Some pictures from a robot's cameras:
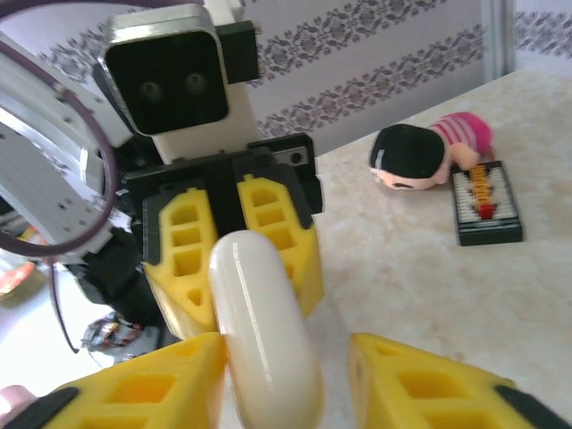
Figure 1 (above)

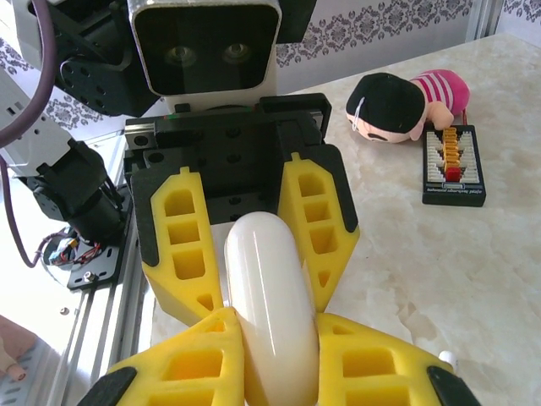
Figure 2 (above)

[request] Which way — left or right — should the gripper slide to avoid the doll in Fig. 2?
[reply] left
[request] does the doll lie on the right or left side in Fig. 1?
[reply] right
